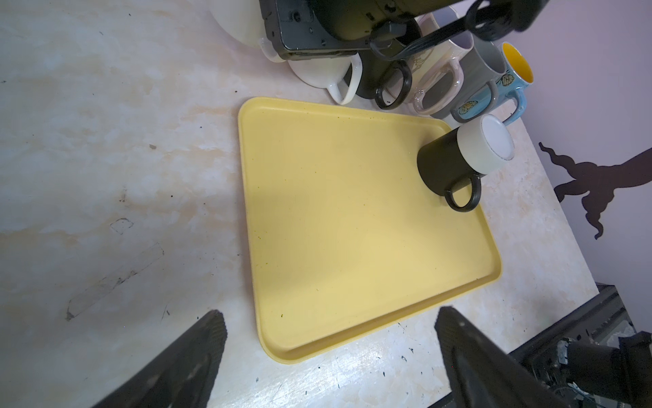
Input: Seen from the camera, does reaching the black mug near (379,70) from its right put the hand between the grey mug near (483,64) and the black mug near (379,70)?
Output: yes
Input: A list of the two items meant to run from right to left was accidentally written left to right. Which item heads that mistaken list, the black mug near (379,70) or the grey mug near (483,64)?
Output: the black mug
